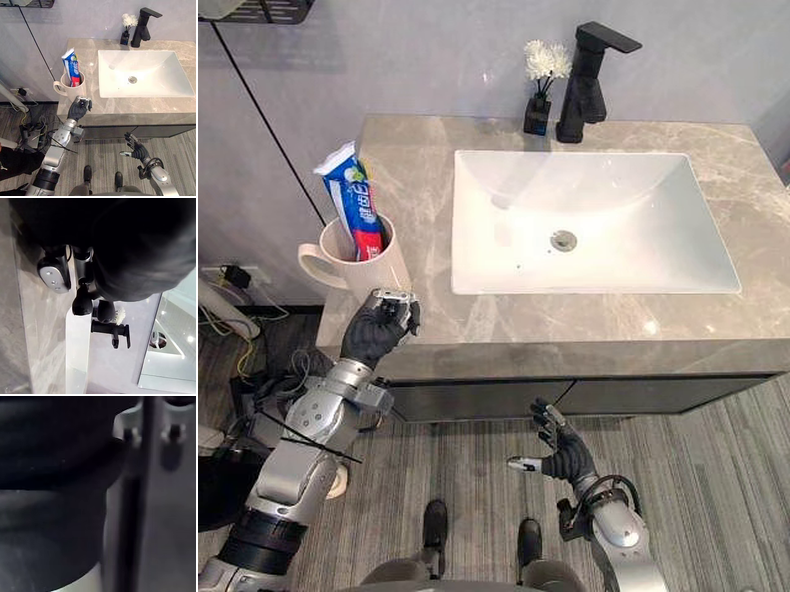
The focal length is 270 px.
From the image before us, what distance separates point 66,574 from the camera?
72mm

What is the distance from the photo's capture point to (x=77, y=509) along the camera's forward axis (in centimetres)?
6.5

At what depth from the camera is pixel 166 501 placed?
0.280 metres

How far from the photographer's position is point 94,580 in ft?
0.261

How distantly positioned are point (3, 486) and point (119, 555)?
0.731 ft

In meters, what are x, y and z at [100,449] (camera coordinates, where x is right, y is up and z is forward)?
(0.001, 0.011, 0.065)

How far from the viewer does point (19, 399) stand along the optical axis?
0.049 m

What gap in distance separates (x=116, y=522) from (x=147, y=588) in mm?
94

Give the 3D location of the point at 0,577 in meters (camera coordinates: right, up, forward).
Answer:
(-0.024, -0.021, 0.072)

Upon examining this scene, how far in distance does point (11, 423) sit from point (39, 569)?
0.036 metres

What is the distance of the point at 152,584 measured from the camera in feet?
0.973

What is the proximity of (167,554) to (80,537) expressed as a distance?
0.248m

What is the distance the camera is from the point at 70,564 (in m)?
0.072

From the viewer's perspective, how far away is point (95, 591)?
3.22 inches

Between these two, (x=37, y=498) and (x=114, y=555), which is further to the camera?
(x=114, y=555)

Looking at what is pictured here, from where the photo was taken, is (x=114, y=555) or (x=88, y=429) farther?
(x=114, y=555)

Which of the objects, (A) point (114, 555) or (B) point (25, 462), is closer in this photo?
(B) point (25, 462)

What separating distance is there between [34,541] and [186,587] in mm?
305

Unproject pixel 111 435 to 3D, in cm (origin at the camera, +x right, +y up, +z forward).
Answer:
(0.4, 1.5, 6.8)

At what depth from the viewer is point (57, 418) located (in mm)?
53
